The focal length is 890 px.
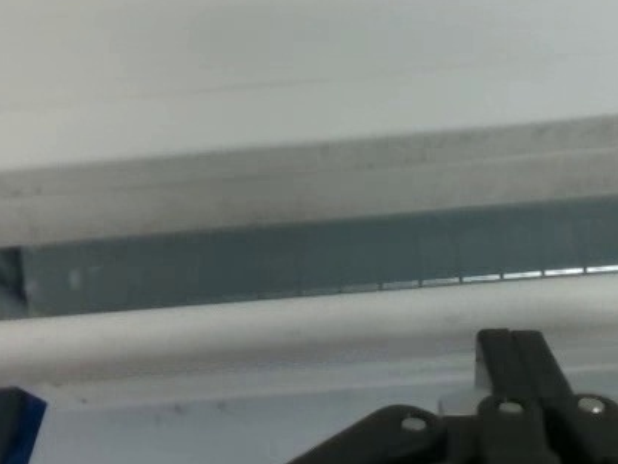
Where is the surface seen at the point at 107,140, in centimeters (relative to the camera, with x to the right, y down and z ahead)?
(-5.8, -2.7, 26.3)

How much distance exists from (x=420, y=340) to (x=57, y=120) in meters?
0.123

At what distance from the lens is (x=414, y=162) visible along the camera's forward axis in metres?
0.259

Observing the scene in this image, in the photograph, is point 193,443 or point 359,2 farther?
point 193,443

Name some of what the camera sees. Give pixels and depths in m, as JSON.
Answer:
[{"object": "pale handle bar", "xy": [188, 341], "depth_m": 0.253}]

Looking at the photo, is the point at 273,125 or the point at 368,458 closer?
the point at 368,458

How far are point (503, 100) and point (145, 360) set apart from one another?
0.408 ft

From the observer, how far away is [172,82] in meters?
0.267

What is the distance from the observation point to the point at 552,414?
0.449 feet

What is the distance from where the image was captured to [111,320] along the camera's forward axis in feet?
0.847

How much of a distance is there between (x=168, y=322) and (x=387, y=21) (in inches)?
4.26

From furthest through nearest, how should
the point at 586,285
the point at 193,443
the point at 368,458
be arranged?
the point at 193,443 → the point at 586,285 → the point at 368,458

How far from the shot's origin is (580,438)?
0.126 m

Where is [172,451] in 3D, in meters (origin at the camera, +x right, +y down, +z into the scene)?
(-0.075, 0.121, 0.503)

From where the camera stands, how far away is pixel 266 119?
0.258 metres

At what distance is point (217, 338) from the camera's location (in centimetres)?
25.2

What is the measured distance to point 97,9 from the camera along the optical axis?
0.281 metres

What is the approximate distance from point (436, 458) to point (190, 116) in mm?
157
